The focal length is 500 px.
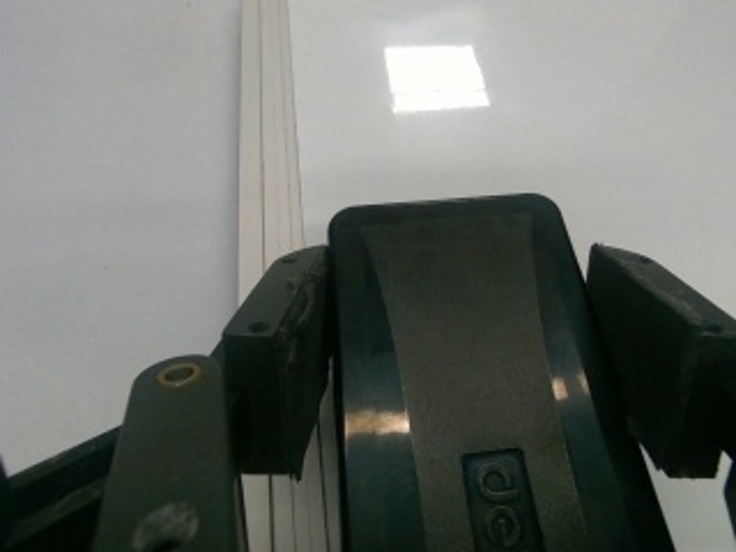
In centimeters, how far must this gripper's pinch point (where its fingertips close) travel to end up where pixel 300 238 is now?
4.8

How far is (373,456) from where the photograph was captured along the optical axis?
7.1cm

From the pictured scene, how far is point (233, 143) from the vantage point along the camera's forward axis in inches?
6.75

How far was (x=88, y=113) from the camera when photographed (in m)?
0.180

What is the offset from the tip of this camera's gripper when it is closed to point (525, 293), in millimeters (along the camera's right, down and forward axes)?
(8, 1, -27)

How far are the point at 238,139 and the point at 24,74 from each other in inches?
3.50

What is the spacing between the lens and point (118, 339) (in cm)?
13.5

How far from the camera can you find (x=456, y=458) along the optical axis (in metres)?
0.070

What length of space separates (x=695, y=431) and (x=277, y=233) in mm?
106

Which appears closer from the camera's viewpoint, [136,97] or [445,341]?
[445,341]

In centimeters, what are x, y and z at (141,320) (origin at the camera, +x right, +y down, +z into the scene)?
(-6.0, 1.2, 13.8)

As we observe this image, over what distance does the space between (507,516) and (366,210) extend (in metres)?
0.056

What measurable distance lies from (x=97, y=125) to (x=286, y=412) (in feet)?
0.498

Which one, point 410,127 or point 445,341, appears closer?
point 445,341

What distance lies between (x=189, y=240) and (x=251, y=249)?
0.026 metres

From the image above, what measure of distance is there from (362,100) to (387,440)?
13.1 cm

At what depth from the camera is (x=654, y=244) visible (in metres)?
0.142

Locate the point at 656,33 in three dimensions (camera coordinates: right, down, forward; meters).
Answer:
(0.116, -0.098, 0.191)

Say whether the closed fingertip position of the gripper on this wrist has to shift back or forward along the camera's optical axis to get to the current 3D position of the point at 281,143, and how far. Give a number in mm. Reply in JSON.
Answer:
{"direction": "forward", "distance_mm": 45}

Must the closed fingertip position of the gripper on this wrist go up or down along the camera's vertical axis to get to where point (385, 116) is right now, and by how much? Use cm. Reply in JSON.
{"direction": "up", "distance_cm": 5.6}

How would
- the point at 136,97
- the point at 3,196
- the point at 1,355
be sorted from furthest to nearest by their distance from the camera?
the point at 136,97, the point at 3,196, the point at 1,355

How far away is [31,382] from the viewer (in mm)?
130

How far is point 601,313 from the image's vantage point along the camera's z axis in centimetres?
8.5

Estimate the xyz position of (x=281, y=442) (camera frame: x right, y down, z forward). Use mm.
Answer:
(-12, 23, 71)

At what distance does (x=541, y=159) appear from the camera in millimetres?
159

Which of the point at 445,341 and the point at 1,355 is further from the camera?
the point at 1,355

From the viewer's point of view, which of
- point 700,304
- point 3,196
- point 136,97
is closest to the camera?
point 700,304
